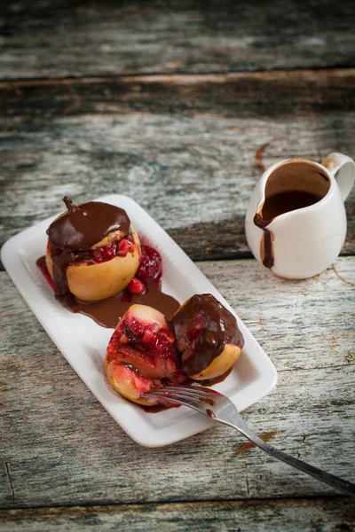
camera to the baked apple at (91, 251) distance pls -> 70.3 centimetres
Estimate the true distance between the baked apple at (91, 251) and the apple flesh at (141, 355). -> 9.0 centimetres
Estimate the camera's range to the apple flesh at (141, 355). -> 66.2 centimetres
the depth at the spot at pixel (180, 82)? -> 92.8 centimetres
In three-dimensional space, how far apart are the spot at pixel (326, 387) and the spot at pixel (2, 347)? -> 23.7 centimetres
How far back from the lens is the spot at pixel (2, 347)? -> 72.0 centimetres
